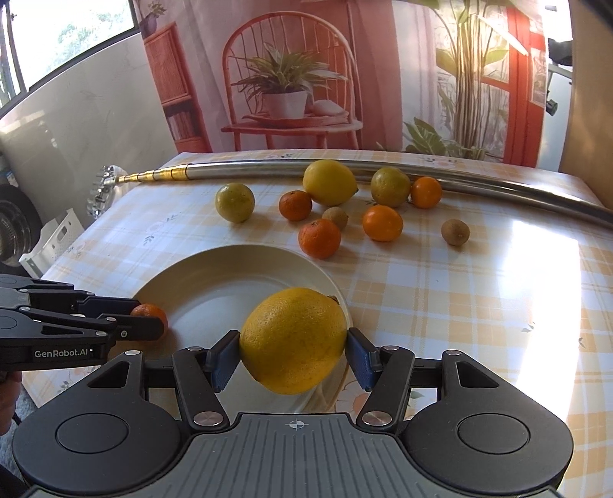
> Want the kiwi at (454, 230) closer to the image centre? Push it from which side, left or right?
right
> Sliding the kiwi straight sideways out of the frame, which way is the longer trip, right or left?
left
